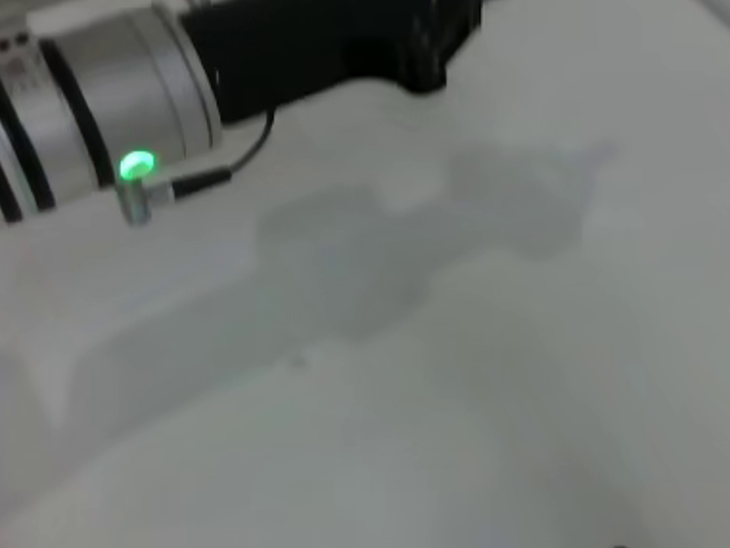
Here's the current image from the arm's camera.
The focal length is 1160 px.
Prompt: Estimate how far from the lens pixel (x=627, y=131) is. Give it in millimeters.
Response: 617

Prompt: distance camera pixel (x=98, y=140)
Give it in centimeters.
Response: 44.7

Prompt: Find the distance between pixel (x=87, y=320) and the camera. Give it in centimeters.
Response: 56.6

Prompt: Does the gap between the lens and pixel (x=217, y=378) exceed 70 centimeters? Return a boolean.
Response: false

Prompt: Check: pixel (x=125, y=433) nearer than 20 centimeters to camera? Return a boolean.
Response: false

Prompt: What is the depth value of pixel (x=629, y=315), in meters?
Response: 0.529

